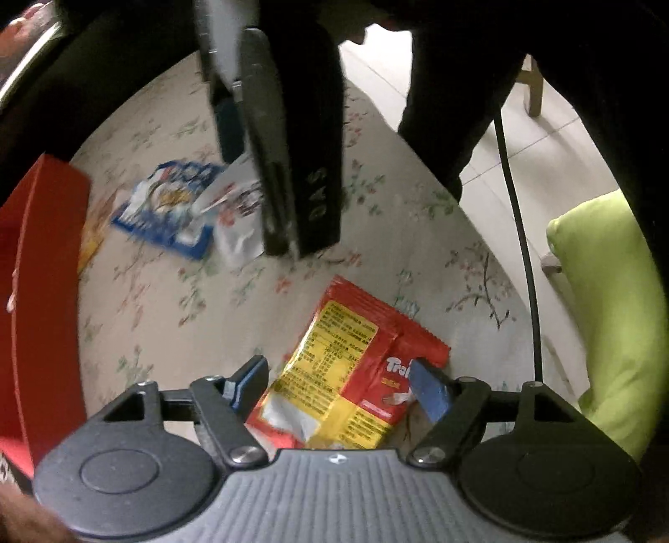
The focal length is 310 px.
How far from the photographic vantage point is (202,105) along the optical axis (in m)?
0.254

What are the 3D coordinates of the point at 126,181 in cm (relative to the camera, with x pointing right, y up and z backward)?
(-21.6, 11.1, -25.2)

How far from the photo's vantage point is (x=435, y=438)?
0.066 m

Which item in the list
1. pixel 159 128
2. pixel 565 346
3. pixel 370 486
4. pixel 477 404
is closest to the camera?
pixel 370 486

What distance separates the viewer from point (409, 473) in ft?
0.180

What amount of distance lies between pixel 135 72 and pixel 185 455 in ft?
1.406

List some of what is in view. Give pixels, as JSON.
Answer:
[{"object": "red-and-yellow packet", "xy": [347, 376]}, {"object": "blue packet", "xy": [167, 209]}]

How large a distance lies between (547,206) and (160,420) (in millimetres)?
813

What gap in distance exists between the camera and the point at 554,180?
24.39 inches

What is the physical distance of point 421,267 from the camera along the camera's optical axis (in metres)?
0.202

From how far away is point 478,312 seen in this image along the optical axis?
191 millimetres

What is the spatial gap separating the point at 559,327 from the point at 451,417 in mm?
670

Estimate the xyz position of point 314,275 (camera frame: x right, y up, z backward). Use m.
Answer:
(-0.015, 0.009, -0.206)

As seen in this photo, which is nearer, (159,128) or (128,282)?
(128,282)

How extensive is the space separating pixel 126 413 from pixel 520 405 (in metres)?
0.118

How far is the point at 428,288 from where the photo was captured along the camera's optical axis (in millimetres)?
198

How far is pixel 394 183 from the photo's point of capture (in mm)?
216

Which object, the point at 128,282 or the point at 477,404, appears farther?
the point at 128,282
